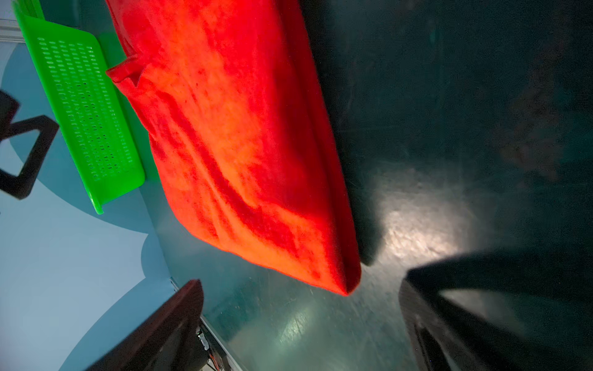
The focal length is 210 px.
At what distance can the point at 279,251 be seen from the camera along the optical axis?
0.379 feet

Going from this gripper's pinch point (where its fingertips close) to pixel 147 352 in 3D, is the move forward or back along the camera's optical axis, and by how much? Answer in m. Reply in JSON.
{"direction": "back", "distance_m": 0.034}

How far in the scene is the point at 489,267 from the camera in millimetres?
70

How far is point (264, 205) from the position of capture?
0.115 meters

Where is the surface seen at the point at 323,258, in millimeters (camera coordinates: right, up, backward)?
(13, -35, -97)

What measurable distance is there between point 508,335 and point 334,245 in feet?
0.212

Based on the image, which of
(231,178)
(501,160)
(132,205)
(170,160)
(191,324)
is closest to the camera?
(501,160)

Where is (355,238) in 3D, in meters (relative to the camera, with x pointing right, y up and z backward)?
(0.029, -0.027, -0.101)

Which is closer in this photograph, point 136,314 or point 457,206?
point 457,206

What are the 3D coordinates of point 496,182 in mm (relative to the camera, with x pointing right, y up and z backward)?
(61, -1, -63)

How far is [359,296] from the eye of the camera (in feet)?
0.375

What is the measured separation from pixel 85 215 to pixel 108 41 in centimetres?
46.1

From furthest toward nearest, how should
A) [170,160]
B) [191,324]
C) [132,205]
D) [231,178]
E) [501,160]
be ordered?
[132,205], [170,160], [231,178], [191,324], [501,160]

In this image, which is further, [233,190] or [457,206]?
[233,190]

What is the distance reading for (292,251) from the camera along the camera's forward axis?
4.31 inches

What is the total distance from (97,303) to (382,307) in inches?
33.37

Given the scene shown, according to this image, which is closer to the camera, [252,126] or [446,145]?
[446,145]

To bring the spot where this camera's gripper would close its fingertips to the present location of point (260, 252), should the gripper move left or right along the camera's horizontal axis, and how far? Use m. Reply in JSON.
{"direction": "left", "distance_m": 0.021}

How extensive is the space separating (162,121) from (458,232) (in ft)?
0.724

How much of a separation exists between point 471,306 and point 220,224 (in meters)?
0.154

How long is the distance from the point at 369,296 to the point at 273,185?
0.075 m

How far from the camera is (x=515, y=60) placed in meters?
0.054

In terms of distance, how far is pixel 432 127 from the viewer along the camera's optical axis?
70 millimetres

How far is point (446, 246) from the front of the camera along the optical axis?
0.255 ft

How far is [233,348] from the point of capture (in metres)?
0.341

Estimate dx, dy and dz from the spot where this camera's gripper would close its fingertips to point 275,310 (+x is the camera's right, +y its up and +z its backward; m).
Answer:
(-0.018, -0.065, -0.098)

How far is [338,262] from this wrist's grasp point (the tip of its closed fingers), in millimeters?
25
